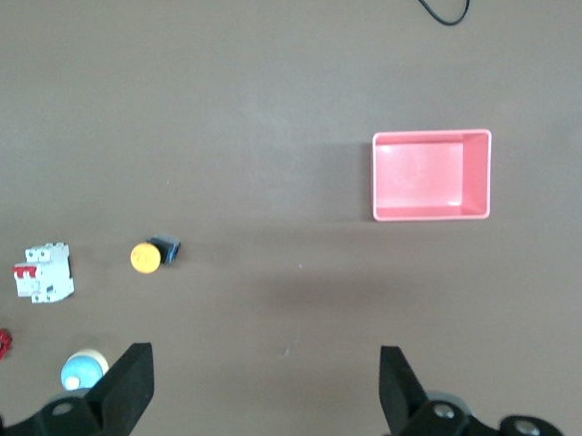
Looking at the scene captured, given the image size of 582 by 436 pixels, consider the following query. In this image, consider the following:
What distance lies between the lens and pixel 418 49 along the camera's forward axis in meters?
0.520

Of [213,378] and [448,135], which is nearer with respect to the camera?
[448,135]

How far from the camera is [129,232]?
0.578 m

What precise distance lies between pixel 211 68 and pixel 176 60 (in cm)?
5.1

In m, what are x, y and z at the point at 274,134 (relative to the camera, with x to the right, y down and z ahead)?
(-0.024, -0.119, 0.547)

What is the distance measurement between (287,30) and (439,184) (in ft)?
0.989

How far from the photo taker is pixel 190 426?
1.998ft

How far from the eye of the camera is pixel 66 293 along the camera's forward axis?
574mm

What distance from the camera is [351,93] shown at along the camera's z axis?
53.3 cm

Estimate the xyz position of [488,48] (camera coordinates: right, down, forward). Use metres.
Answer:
(0.268, -0.230, 0.514)

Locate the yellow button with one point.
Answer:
[151, 256]

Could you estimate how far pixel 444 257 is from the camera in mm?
553

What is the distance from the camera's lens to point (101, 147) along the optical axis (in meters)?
0.565

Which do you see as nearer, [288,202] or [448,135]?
[448,135]

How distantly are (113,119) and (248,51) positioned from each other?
0.715 ft

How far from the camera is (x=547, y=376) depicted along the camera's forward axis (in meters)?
0.563

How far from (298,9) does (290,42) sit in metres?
0.045

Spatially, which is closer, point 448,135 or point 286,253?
point 448,135
